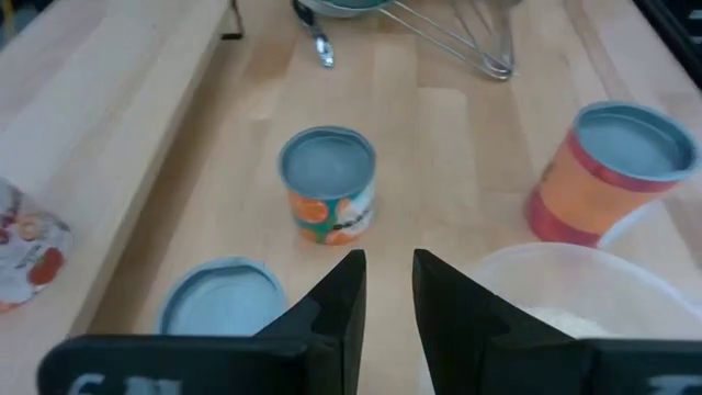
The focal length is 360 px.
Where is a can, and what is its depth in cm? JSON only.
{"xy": [327, 155], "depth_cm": 24.5}
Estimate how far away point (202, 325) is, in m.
0.175
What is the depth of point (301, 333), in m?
0.059
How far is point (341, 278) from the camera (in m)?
0.083
